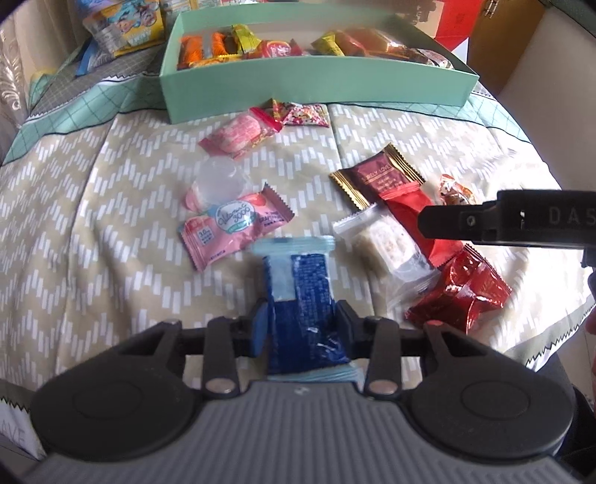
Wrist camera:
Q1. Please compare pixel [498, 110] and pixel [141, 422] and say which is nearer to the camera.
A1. Pixel [141, 422]

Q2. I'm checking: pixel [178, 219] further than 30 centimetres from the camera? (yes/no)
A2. No

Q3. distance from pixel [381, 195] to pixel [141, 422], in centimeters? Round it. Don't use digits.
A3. Twenty-one centimetres

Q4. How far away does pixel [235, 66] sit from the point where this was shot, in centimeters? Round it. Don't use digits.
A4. Twenty centimetres

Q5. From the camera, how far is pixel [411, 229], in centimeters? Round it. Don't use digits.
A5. Twenty centimetres

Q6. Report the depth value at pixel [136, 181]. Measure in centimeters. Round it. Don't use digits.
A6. Twenty-one centimetres

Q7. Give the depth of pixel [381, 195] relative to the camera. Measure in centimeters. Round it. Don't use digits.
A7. Twenty-one centimetres

